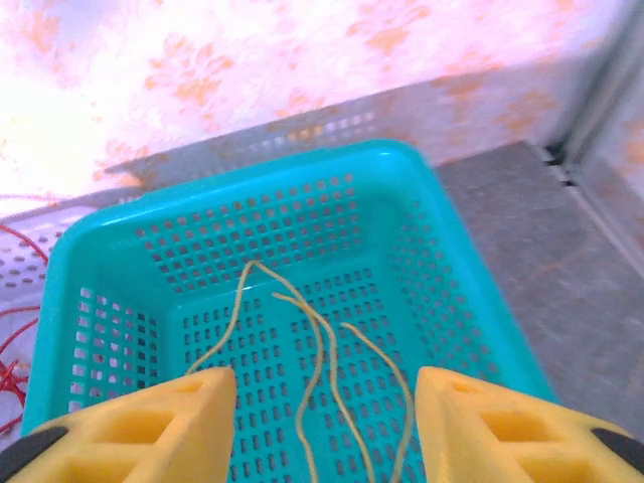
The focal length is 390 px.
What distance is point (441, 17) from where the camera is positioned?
0.281 metres

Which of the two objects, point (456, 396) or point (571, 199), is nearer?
point (456, 396)

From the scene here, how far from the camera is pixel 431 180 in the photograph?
263 mm

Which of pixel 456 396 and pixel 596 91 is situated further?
pixel 596 91

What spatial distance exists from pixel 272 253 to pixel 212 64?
0.148 metres

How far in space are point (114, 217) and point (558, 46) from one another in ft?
1.252

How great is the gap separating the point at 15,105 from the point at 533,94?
0.417 m

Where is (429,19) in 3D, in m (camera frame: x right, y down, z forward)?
(0.074, -0.157, 0.280)

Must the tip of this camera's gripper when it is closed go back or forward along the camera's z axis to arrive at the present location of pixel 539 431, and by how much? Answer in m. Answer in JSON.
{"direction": "back", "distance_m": 0.026}

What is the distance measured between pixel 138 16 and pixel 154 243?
0.149 meters

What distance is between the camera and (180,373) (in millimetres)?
308

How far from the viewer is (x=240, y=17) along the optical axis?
9.60 inches

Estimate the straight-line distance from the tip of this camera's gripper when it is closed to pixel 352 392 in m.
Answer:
0.214

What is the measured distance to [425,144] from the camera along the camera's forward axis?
385 mm

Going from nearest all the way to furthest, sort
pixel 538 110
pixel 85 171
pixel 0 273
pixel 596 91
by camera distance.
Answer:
pixel 85 171 → pixel 0 273 → pixel 596 91 → pixel 538 110

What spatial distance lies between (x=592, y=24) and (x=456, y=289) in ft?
0.871

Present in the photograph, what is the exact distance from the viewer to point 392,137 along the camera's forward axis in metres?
0.364

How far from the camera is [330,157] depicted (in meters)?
0.283

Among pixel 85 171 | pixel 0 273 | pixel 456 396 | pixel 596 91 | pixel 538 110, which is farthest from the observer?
pixel 538 110

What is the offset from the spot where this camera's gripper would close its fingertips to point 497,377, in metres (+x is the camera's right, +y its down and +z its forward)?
(0.091, 0.039, 0.114)

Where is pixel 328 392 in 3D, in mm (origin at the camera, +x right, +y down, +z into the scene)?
(2, 115, 292)

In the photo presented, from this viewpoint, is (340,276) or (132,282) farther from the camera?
(340,276)

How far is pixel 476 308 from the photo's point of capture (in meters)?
0.218

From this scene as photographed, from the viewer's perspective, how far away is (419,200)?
10.42 inches

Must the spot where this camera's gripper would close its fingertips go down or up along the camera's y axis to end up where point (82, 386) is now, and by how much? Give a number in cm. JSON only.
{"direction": "down", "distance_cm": 5.4}

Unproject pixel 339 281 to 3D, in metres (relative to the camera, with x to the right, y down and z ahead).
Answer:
(0.012, 0.037, 0.343)

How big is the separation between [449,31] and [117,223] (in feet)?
0.916
